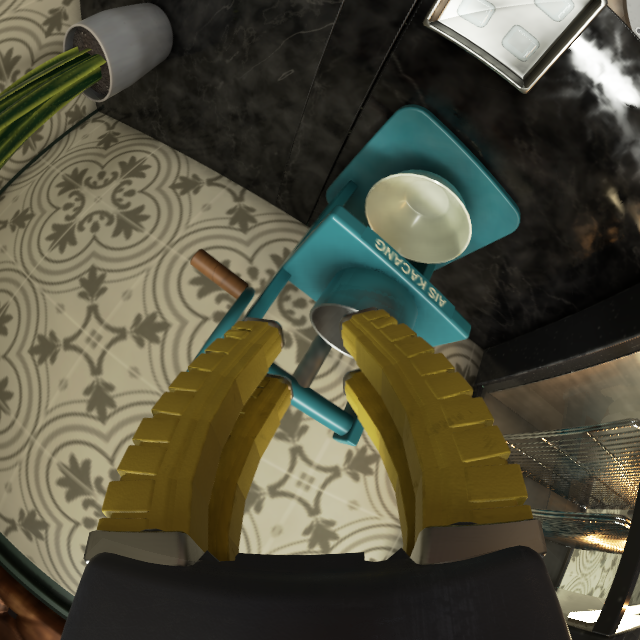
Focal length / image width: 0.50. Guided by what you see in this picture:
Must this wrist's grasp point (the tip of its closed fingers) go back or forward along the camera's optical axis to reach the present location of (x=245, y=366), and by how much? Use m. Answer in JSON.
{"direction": "back", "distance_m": 0.037}

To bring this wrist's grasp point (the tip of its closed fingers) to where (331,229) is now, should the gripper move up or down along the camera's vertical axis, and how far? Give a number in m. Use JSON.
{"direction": "up", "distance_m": 0.099}

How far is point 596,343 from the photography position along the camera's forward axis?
33.1 cm

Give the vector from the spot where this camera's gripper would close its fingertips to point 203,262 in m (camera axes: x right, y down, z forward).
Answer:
(-0.124, -0.081, 0.186)

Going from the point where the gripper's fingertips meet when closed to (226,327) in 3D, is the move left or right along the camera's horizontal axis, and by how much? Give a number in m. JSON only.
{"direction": "left", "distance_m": 0.079}

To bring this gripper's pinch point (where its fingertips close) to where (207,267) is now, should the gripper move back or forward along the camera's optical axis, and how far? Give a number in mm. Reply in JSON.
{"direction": "forward", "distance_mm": 187}

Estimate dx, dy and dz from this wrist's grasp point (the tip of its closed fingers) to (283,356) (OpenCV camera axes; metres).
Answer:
(-0.056, 0.039, 0.363)

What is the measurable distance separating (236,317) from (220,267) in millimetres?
86

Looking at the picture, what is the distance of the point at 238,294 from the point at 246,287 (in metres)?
0.012

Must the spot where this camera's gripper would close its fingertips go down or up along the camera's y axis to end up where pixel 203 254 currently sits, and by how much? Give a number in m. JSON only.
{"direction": "up", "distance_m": 0.091}

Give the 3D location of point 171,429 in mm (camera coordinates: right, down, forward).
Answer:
(-41, 30, 79)

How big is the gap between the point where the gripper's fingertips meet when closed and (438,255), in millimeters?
327

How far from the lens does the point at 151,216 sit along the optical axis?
0.518m

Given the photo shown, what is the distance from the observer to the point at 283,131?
43.6 cm

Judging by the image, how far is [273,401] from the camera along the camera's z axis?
0.446ft

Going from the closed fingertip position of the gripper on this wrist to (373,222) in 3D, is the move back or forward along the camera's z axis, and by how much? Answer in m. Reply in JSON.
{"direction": "forward", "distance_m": 0.271}

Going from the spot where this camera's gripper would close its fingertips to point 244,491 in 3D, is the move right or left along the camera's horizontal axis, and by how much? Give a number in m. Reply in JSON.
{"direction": "left", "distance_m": 0.025}

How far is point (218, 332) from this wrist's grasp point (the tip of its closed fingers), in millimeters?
152

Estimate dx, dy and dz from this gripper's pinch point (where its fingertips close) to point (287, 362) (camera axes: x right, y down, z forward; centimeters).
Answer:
(-4.9, 4.9, 36.2)
